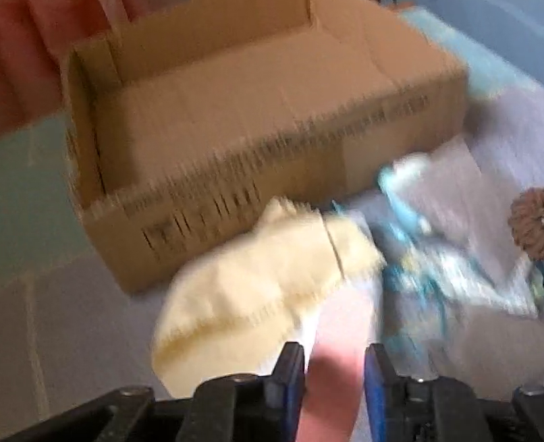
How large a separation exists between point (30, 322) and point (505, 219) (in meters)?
0.307

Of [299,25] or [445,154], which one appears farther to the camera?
[299,25]

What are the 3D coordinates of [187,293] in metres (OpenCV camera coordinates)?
(-0.048, 0.040, 0.280)

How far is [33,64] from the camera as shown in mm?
667

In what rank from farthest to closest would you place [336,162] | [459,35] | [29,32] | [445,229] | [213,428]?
[29,32]
[459,35]
[336,162]
[445,229]
[213,428]

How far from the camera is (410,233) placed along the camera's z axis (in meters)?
0.302

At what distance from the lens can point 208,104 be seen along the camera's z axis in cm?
42.0

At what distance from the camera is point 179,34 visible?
0.460 meters

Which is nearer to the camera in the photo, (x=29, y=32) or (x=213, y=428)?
(x=213, y=428)

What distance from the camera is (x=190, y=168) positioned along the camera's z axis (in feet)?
0.861

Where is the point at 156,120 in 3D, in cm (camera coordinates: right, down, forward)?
(-9.9, -8.5, 41.7)

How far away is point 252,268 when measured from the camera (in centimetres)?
28.0

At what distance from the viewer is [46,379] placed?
27.7 centimetres

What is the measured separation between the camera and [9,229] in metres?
0.374

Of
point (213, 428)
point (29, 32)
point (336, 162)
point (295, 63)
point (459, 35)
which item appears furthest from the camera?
point (29, 32)

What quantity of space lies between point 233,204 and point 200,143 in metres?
0.108

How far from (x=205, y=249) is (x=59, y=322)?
0.111 meters

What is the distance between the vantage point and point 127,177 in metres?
0.365

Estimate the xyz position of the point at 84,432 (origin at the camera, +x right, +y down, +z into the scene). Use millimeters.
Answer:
(-35, 37, 80)

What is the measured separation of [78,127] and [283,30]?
252 millimetres

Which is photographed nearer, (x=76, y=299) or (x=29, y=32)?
(x=76, y=299)

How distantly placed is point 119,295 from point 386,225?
179 millimetres

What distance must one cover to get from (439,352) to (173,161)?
235 mm
